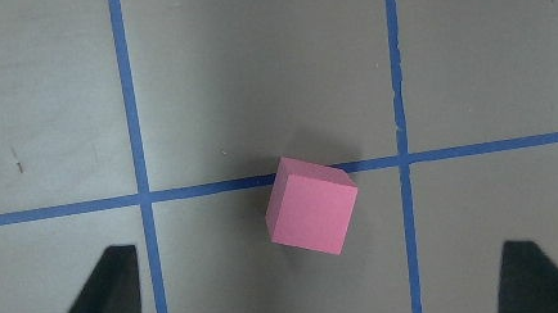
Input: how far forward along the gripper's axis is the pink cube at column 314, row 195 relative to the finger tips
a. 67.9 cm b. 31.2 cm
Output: b. 31.2 cm
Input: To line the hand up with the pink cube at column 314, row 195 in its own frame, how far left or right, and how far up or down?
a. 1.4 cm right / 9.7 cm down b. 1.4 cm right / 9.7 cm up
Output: a. 1.4 cm right / 9.7 cm down
